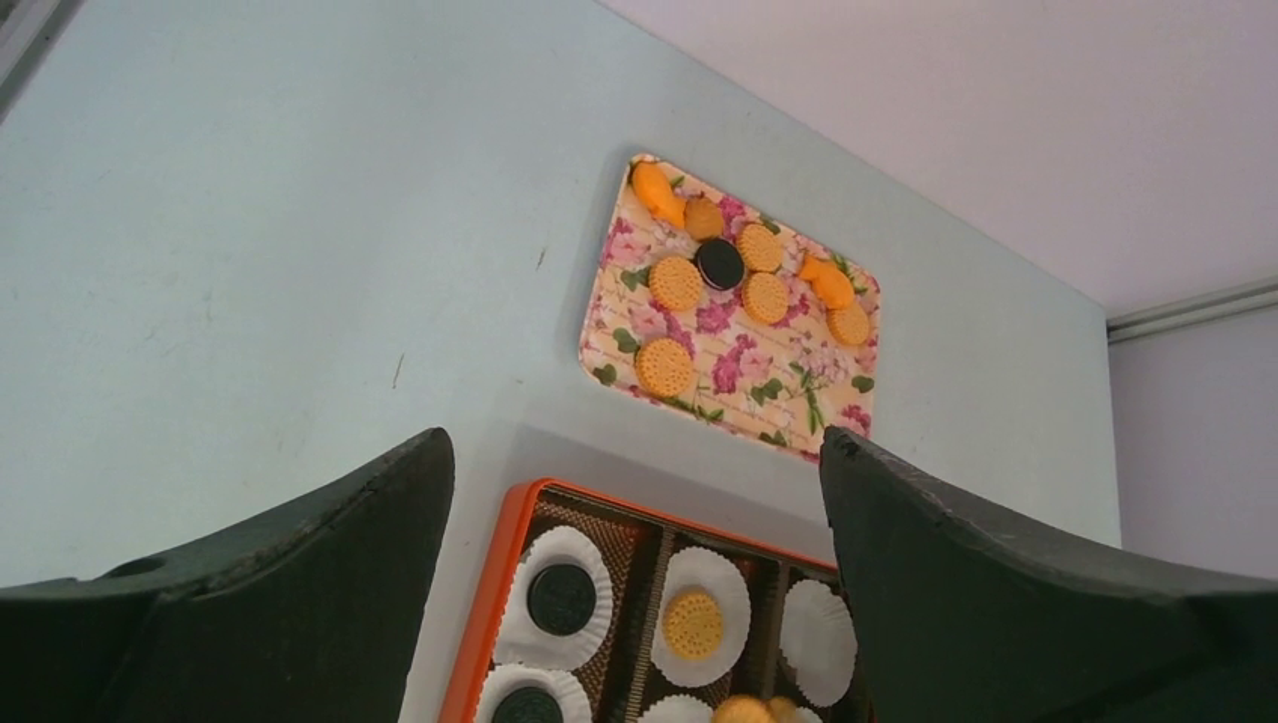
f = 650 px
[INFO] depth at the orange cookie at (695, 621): 48 cm.
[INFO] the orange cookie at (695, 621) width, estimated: 5 cm.
